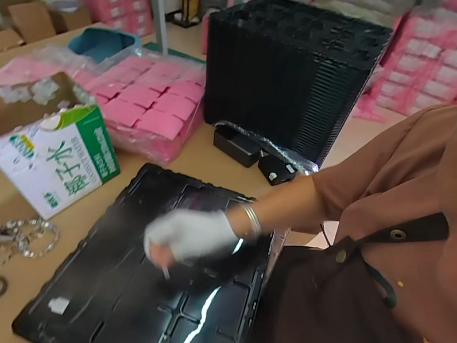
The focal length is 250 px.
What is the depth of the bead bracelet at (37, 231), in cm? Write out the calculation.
Endpoints: (0, 237), (59, 237)
Physical size ≈ 11.4 cm
Apparent size = 59 - 0 = 59 px
Distance from the camera = focal length × physical size / apparent size = 250 × 11.4 / 59 = 48.3 cm
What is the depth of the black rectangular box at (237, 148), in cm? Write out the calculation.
Endpoints: (214, 130), (258, 159)
Physical size ≈ 14.7 cm
Apparent size = √((258 - 214)² + (159 - 130)²) = 53 px
Distance from the camera = focal length × physical size / apparent size = 250 × 14.7 / 53 = 69.3 cm
